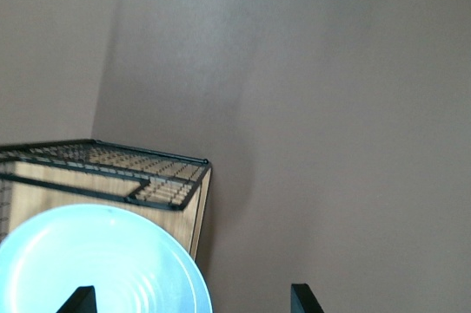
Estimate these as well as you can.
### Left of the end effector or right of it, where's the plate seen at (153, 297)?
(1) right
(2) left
(2) left

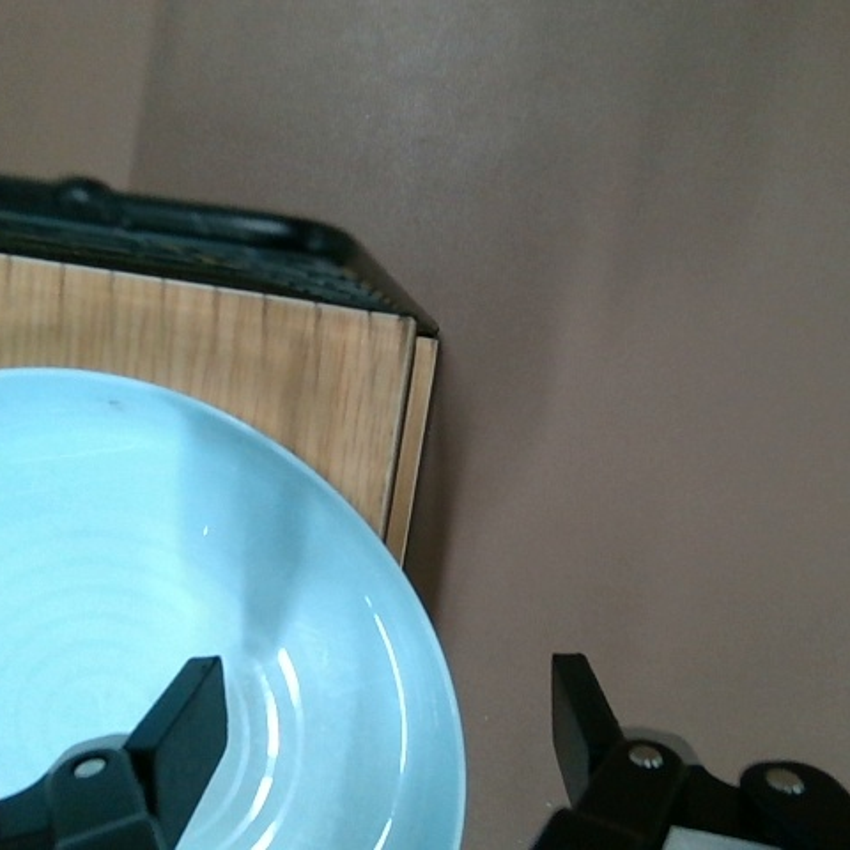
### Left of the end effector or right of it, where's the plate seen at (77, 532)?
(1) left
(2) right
(1) left

